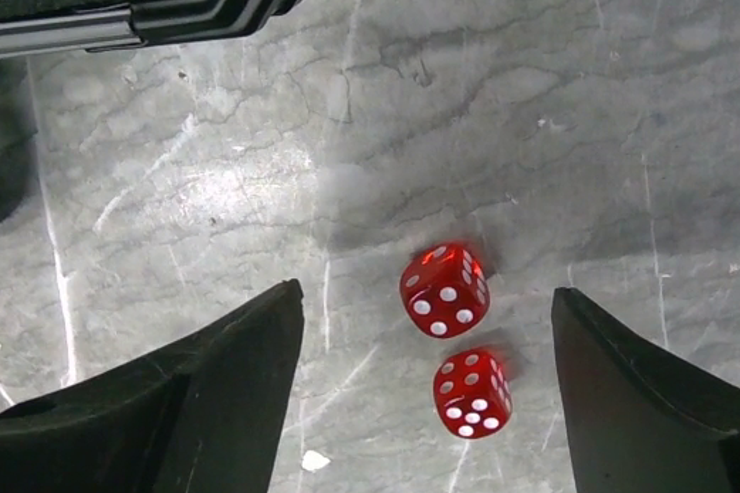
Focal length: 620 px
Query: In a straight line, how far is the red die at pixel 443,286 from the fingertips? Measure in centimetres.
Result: 0.6 cm
